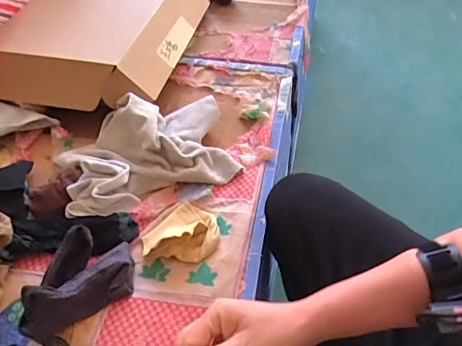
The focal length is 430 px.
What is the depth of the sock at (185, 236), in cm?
61.4
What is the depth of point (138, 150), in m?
0.653
